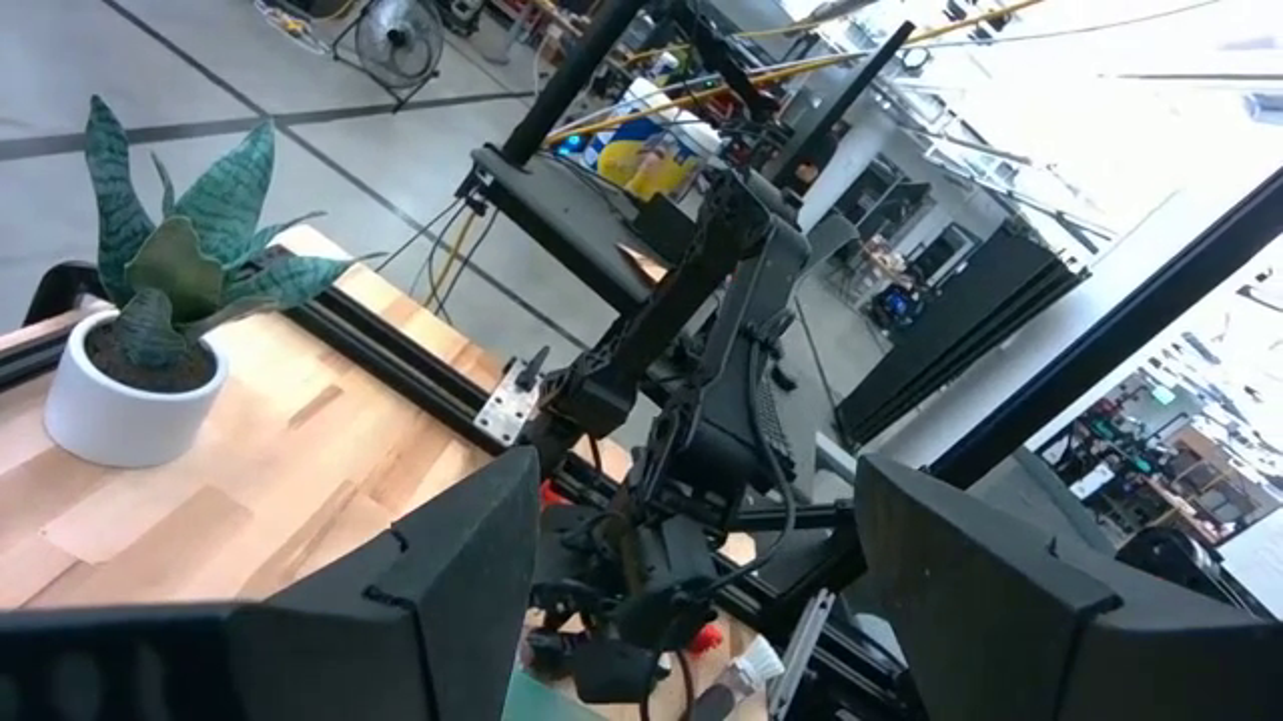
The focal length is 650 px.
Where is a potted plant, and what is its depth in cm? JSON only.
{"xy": [189, 269], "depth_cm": 38.6}
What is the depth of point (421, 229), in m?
2.827
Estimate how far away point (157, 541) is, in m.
0.443
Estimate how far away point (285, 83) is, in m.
3.002
